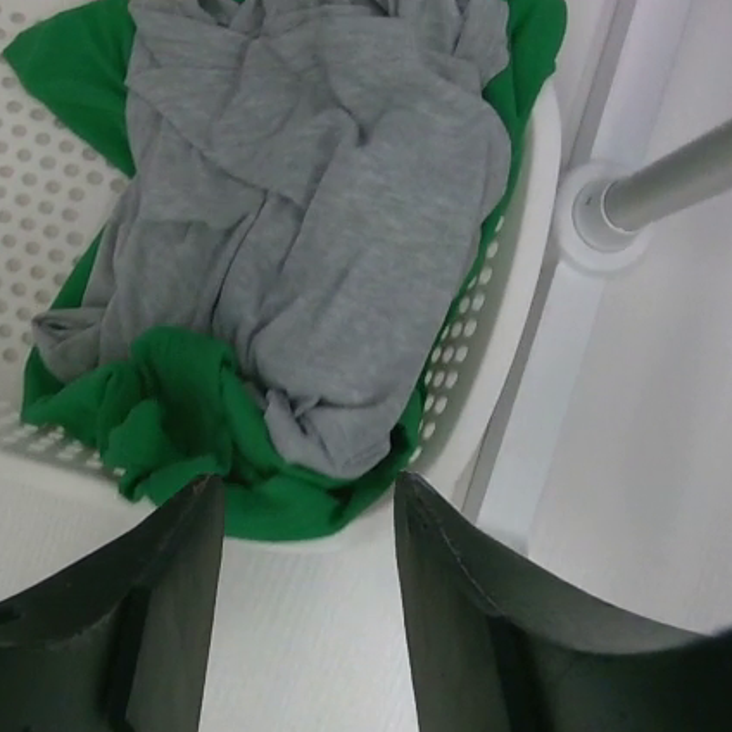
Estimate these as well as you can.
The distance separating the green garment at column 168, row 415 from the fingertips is 12.6 cm.
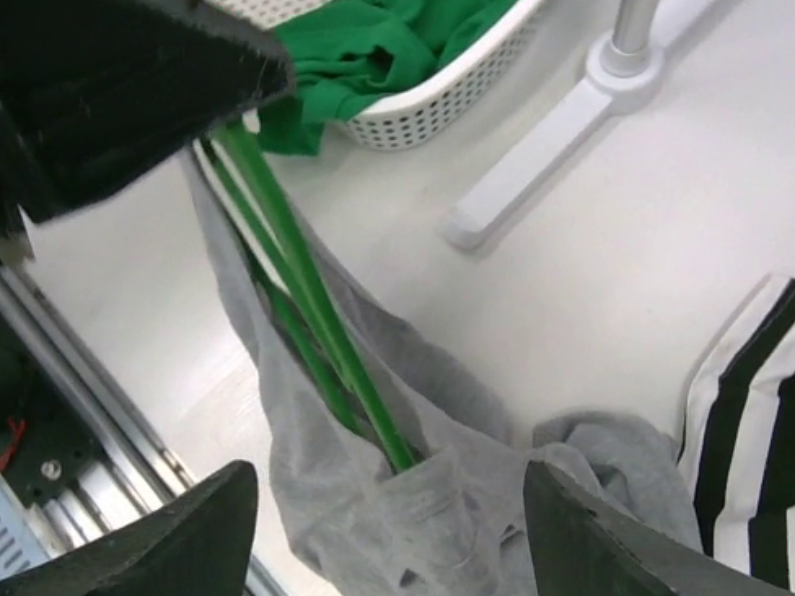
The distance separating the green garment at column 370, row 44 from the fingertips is 36.6 cm.
